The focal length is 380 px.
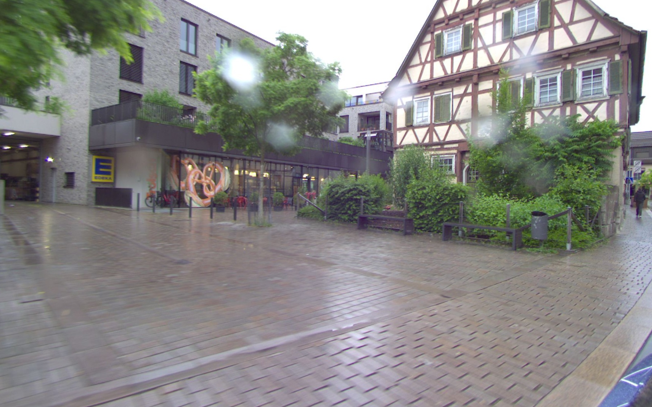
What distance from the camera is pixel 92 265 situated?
6.64 metres

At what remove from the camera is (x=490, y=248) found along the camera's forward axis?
942 cm

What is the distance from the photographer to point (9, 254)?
7266 millimetres

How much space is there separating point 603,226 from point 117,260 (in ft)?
43.0

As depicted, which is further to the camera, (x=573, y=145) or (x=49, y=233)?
(x=573, y=145)

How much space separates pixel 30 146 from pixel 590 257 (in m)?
40.6

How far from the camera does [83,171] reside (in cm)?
2336

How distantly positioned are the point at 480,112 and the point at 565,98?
341 cm

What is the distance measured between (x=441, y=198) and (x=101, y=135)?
776 inches

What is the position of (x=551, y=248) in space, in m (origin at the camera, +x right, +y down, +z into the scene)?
(5.61, 1.08, 9.41)

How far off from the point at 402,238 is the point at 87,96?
21.9 m

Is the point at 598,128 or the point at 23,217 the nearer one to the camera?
the point at 598,128

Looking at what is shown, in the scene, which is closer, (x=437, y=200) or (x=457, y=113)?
(x=437, y=200)

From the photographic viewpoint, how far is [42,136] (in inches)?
1036

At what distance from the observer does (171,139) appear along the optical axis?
21.5m

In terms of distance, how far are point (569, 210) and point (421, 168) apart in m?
4.64

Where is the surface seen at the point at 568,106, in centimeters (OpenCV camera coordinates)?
(934, -362, 1438)

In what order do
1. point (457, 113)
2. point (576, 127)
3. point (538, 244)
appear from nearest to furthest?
point (538, 244), point (576, 127), point (457, 113)

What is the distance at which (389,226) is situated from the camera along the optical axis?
13211mm

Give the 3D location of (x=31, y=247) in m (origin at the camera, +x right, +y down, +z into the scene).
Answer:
(-6.20, 0.90, 8.07)

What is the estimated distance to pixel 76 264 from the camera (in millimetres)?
6678

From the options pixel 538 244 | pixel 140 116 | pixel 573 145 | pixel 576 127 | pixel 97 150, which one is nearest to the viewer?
pixel 538 244

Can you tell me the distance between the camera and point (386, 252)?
8.52 metres
